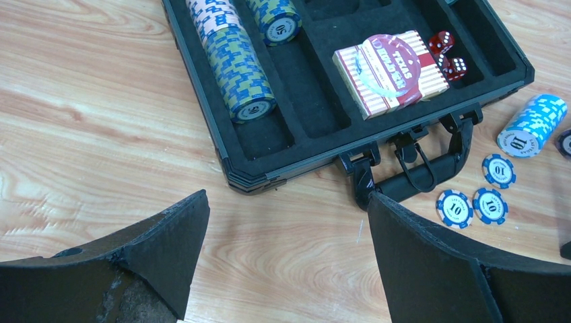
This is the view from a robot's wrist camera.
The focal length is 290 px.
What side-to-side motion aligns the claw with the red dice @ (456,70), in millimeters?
166 millimeters right.
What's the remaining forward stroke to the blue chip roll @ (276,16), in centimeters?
17.1 centimeters.
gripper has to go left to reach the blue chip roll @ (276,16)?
Yes.
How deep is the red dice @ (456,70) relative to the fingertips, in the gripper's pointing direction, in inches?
6.9 inches.
